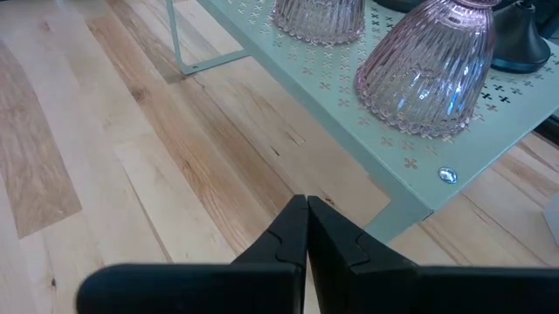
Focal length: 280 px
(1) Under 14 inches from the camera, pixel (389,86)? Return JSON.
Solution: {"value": true}
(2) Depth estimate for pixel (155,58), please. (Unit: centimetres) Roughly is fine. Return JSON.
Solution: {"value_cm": 37}
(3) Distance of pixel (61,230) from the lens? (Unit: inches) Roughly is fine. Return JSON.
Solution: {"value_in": 9}
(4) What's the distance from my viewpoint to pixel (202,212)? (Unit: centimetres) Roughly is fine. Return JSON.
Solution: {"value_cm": 25}
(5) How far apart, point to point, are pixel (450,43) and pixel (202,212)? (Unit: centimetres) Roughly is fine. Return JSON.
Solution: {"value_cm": 22}
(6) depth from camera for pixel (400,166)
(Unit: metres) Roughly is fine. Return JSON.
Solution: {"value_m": 0.13}
